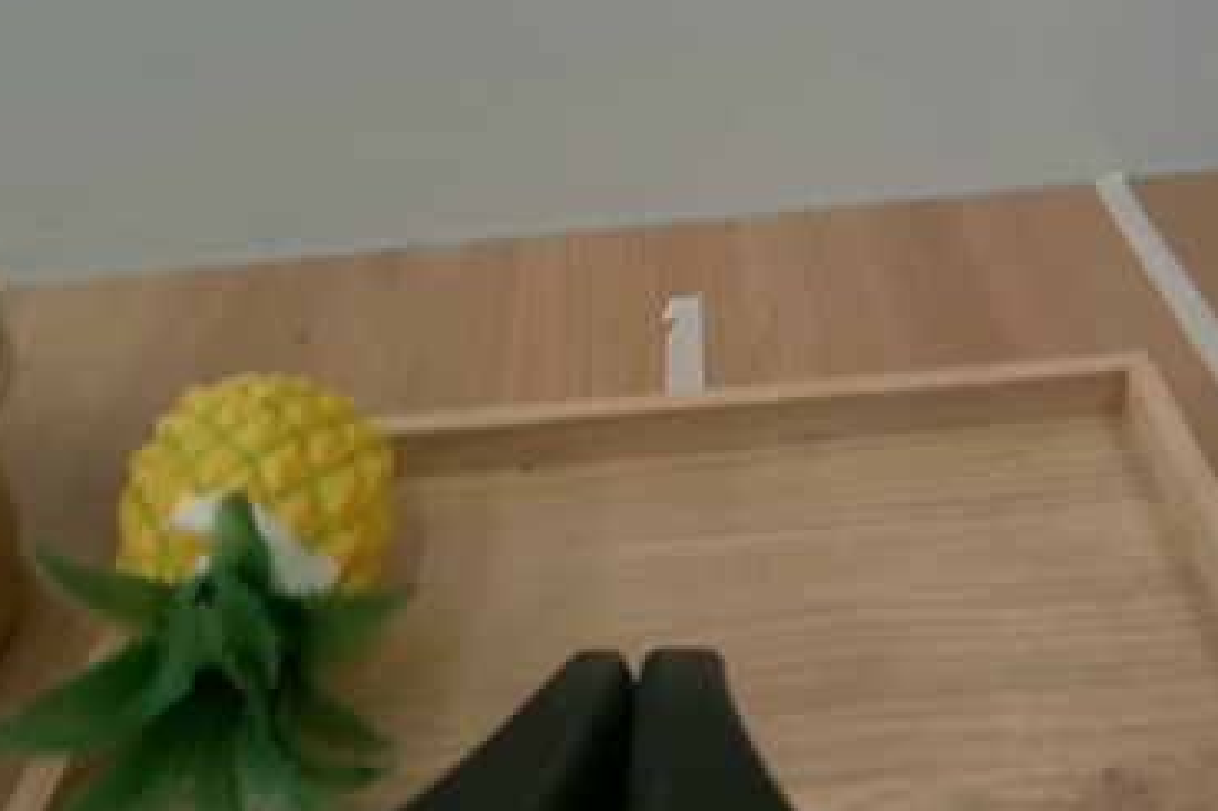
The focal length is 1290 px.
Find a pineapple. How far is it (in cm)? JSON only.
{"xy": [259, 488], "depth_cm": 26.8}
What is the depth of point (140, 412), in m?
0.406
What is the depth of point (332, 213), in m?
0.477
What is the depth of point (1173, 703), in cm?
26.9
